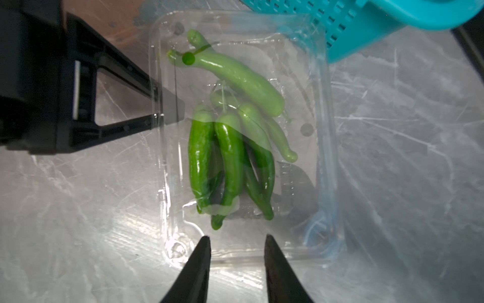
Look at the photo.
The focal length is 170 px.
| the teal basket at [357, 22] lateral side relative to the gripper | right |
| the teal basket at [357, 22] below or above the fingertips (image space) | above |
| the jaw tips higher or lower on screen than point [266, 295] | higher |
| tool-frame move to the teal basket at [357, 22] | right: 9.2 cm / up: 11.0 cm / forward: 9.6 cm |
